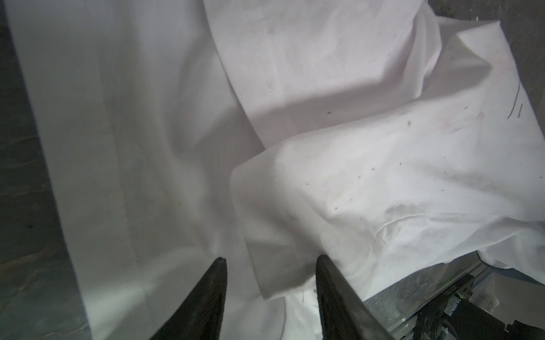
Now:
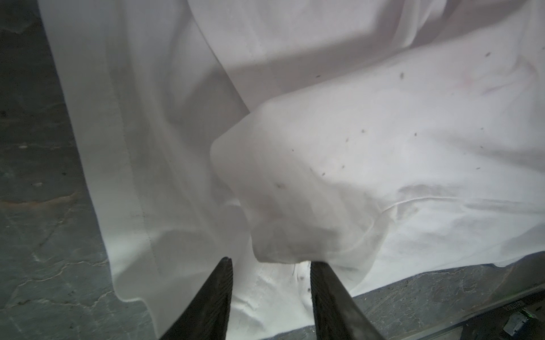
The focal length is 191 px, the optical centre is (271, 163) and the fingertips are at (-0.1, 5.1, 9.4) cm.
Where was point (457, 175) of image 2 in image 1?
[427, 196]
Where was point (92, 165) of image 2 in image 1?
[72, 211]
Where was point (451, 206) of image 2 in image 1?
[421, 221]
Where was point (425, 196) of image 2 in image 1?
[405, 215]
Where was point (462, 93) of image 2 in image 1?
[438, 133]
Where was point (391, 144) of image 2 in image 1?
[386, 174]
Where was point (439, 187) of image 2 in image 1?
[413, 205]
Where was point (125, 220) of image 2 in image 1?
[114, 271]
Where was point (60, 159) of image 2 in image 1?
[26, 208]
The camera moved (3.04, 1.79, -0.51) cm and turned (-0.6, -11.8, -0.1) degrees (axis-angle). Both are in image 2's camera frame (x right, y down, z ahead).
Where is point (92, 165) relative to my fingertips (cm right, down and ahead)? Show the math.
Same point in image 1: (72, 211)
Lens distortion: small
With the camera's turn undone = (72, 211) rotated by (0.6, 11.8, 0.1) degrees = (141, 201)
Disparity in x = 141 − 92 = 49 px
Pixels from centre = 141 − 271 = -130 px
Depth = (focal length × move right − pixels from centre × move ahead) ÷ disparity = (191 × 3.04 − (-130) × (-0.51)) ÷ 49 = (580.64 − 66.3) ÷ 49 = 514.34 ÷ 49 = 10.5 cm
Right of the camera = (x − centre x) × depth ÷ focal length = (92 − 271) × 10.5 ÷ 191 = -9.8 cm
Down from the camera = (y − centre y) × depth ÷ focal length = (165 − 163) × 10.5 ÷ 191 = 0.1 cm
Offset = (right, down, depth) − fingertips = (-9.8, 0.1, 10.5) − (-0.1, 5.1, 9.4) = (-9.7, -5.0, 1.1) cm
Between the fingers? no
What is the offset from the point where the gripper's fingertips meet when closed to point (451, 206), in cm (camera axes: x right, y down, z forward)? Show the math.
Same point in image 1: (421, 221)
Lens distortion: small
With the camera's turn undone = (421, 221) rotated by (0.6, 11.8, 0.1) degrees = (497, 232)
Disparity in x = 497 − 451 = 46 px
Pixels from centre = 497 − 271 = 226 px
Depth = (focal length × move right − pixels from centre × move ahead) ÷ disparity = (191 × 3.04 − 226 × (-0.51)) ÷ 46 = (580.64 − (-115.26)) ÷ 46 = 695.9 ÷ 46 = 15.1 cm
Right of the camera ≈ 14.3 cm
Down from the camera ≈ 3.2 cm
Offset = (right, down, depth) − fingertips = (14.3, 3.2, 15.1) − (-0.1, 5.1, 9.4) = (14.4, -1.9, 5.7) cm
Between the fingers? no
